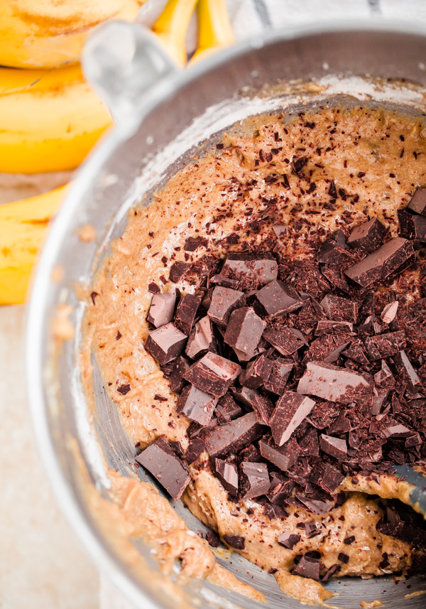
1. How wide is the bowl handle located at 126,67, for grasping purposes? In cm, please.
about 2.8 centimeters
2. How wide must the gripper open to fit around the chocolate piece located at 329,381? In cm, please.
about 1.4 centimeters
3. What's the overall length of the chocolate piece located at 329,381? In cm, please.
about 2.9 centimeters
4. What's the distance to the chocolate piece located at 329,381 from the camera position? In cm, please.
about 26.0 centimeters
